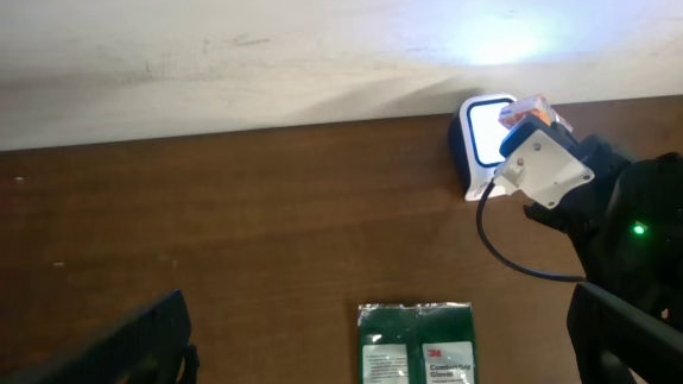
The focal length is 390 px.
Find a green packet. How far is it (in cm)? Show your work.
Position in the image: (418, 350)
Opposite edges: (360, 343), (474, 343)
Apparent size = 474 - 360 = 114 px
Real size ≈ 13.7 cm
Depth = focal length × real size / apparent size = 390 × 13.7 / 114 = 46.9 cm
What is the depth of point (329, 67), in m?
0.448
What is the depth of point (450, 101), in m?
0.567
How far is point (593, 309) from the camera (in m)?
0.084
